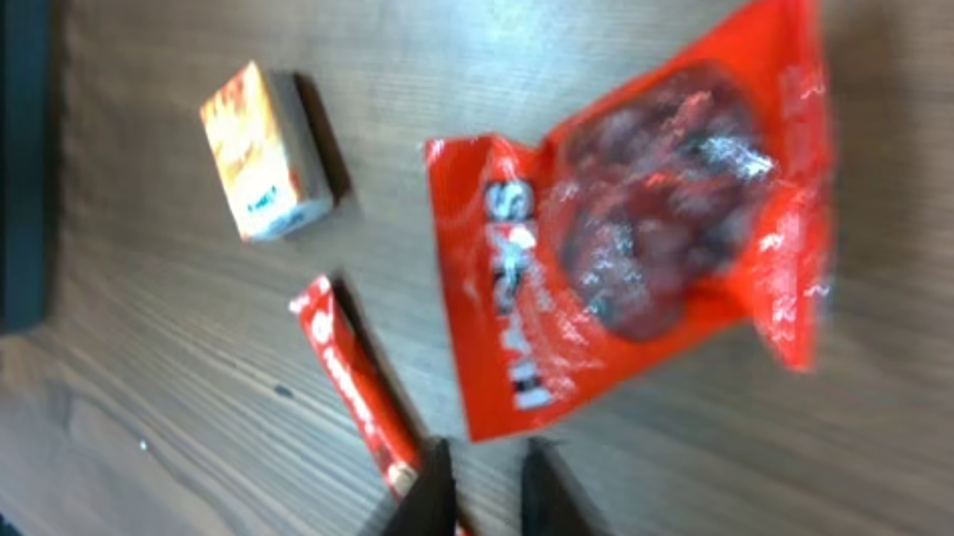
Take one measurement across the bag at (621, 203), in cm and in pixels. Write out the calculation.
Physical size ≈ 13.2 cm
Endpoints: (439, 243), (833, 157)
Size in the image = √((833 − 439)² + (243 − 157)²) = 403 px
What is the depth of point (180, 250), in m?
0.399
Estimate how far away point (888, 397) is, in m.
0.203
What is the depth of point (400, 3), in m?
0.288
